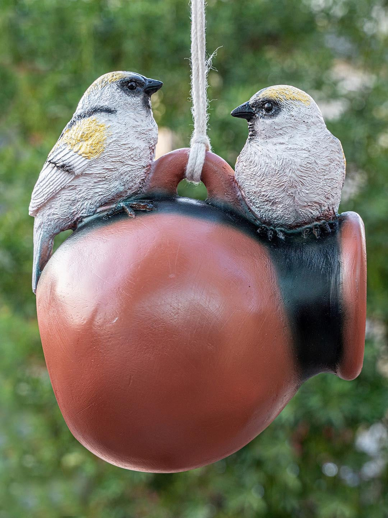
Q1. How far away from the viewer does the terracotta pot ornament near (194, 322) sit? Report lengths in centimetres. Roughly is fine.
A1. 41 cm.

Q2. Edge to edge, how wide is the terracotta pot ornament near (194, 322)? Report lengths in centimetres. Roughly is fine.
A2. 17 cm.

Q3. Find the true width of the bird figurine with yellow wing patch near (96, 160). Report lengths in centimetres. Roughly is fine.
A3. 6 cm.

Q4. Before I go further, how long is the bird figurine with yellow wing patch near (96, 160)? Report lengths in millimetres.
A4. 130 mm.

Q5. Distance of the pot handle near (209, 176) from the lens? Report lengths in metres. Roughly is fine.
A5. 0.45 m.

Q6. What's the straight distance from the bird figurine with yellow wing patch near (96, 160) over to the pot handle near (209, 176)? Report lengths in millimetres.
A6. 61 mm.

